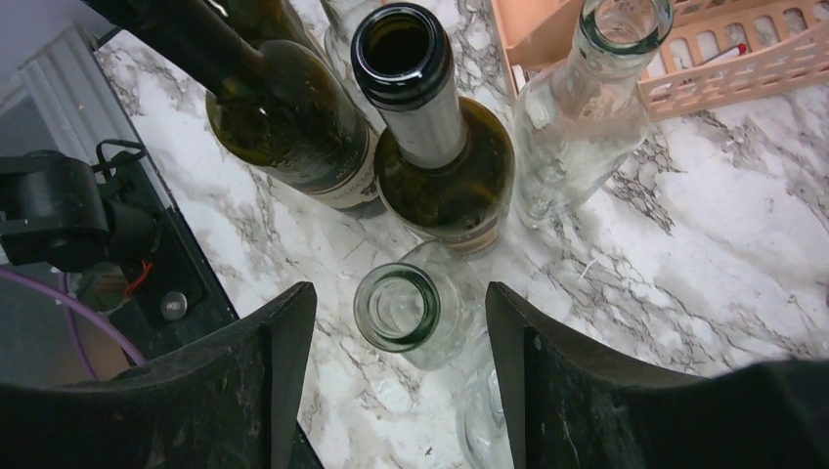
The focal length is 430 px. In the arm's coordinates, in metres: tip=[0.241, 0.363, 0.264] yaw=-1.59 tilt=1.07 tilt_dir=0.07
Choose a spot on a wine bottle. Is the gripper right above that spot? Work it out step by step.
Wine bottle: at (288, 124)
Spot straight below the gripper: (401, 290)
Offset right in the picture: about -0.070 m
Offset up in the picture: about 0.090 m
Picture right, in the arm's axes = (cos(yaw), sin(yaw)) = (cos(-1.59), sin(-1.59)) = (-0.019, -1.000)
Picture up, in the arm's axes = (-sin(yaw), cos(yaw)) = (1.000, -0.019)
Move = offset right * picture right + offset up * picture up = -0.070 * (-0.019, -1.000) + 0.090 * (1.000, -0.019) = (0.091, 0.068) m
Goal = tip + move = (0.241, 0.363) + (0.091, 0.068) = (0.332, 0.431) m
Length of the move = sqrt(0.091^2 + 0.068^2) = 0.114 m
Lined up (within 0.02 m)? 0.114 >= 0.02, so no
